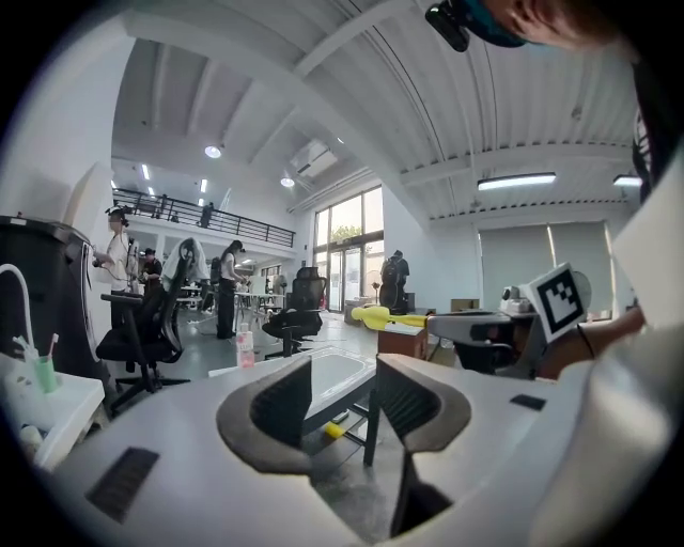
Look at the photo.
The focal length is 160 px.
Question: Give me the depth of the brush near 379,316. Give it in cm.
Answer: 22.5 cm

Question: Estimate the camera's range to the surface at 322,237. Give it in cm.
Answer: 649.8 cm

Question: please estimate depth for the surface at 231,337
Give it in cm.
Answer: 231.3 cm

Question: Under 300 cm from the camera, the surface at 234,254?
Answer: yes

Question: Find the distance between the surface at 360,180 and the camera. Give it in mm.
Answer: 4830 mm

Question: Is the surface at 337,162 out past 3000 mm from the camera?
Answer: yes

